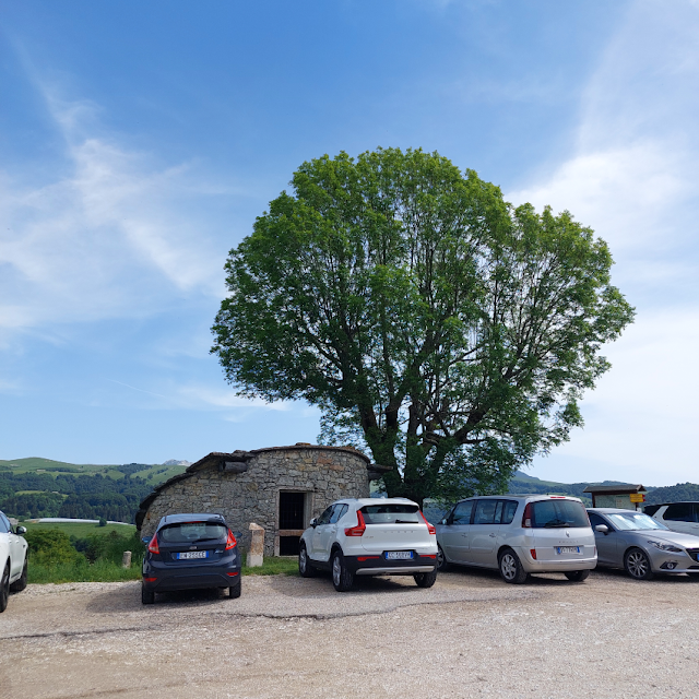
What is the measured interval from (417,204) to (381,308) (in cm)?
529

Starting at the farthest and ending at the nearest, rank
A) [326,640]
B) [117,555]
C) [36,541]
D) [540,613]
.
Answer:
[36,541]
[117,555]
[540,613]
[326,640]

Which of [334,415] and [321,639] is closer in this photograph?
[321,639]

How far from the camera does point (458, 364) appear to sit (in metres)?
21.7

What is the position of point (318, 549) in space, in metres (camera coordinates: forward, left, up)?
(12.04, 0.60, -3.87)

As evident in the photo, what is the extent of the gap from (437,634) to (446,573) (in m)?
6.50

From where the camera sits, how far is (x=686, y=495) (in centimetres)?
6731

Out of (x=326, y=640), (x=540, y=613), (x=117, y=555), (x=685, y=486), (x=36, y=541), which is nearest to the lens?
(x=326, y=640)

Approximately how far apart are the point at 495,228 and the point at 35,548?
46974 millimetres

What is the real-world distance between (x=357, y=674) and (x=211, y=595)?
18.8 feet

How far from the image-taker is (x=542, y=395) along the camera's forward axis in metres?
24.4

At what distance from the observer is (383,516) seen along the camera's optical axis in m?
10.9

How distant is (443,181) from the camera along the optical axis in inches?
994

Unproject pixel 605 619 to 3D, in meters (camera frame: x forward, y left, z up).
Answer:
(8.04, -3.30, -3.48)

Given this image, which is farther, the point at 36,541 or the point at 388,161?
the point at 36,541

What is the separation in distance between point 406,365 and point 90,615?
14739mm

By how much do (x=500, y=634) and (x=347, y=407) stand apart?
661 inches

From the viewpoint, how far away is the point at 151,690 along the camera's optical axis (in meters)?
5.27

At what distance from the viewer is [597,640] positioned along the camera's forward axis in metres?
6.88

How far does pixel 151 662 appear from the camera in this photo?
245 inches

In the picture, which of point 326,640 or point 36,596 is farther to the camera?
point 36,596

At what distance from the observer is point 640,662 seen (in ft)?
19.6

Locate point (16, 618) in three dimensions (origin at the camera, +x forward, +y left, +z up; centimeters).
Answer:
(871, 464, -376)
